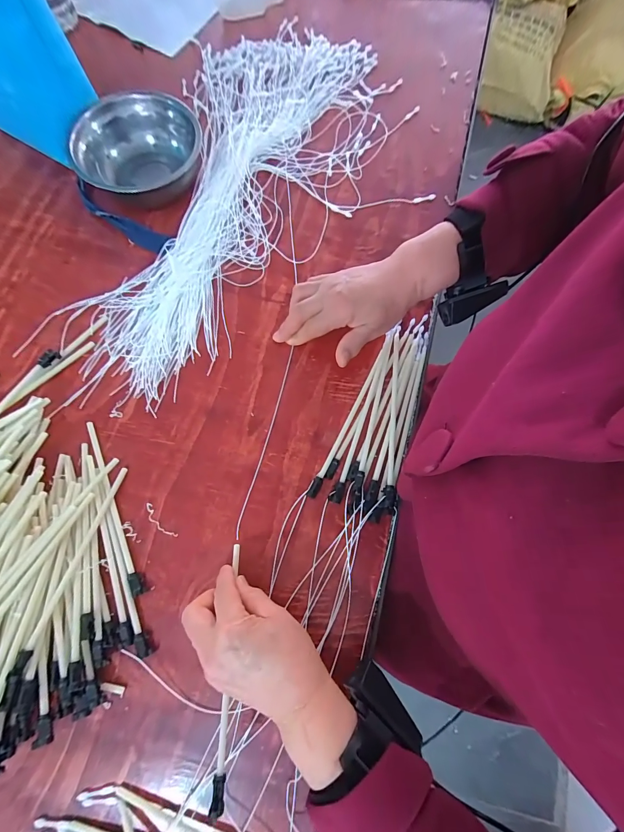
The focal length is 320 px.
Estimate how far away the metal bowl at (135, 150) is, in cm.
42.7
